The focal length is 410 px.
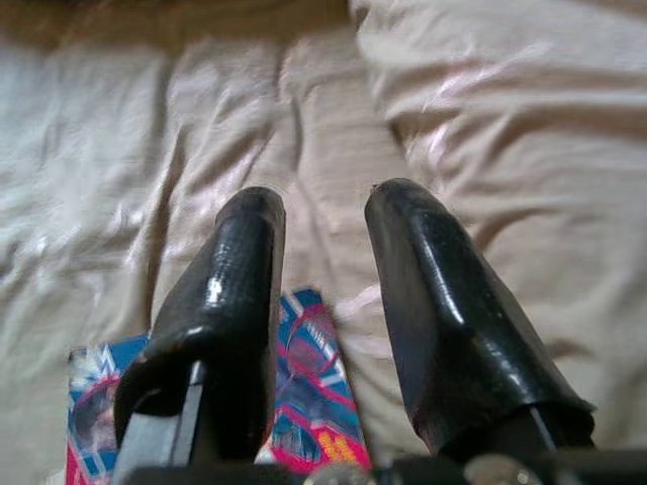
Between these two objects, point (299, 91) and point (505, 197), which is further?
point (299, 91)

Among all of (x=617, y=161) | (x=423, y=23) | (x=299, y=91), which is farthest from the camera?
(x=299, y=91)

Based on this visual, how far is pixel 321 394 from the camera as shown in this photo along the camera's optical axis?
0.289m

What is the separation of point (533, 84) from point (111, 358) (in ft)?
1.242

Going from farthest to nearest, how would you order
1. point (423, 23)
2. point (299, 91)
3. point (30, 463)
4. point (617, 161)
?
1. point (299, 91)
2. point (423, 23)
3. point (30, 463)
4. point (617, 161)

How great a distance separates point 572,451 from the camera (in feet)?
0.189

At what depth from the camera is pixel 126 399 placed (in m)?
0.069

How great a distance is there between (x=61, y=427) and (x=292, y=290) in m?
0.202

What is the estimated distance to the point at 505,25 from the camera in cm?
32.2

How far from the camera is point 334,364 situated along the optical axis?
0.299m

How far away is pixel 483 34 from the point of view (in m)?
0.323

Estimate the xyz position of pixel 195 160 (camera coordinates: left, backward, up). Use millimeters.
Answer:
(129, -420, 81)

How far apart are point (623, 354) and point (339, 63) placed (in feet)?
1.315

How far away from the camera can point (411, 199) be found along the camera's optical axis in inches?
3.24

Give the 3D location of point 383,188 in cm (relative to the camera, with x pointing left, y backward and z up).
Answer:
(-1.5, -9.7, 1.2)

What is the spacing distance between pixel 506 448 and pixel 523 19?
1.165 ft

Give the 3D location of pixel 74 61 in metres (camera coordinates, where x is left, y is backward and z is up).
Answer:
(0.310, -0.511, 0.224)

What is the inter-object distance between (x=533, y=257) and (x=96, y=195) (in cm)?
39.3

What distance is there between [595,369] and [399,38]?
31.2 cm

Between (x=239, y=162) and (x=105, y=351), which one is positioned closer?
(x=105, y=351)

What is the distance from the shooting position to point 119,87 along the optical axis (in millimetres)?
483

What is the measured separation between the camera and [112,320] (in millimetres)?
342
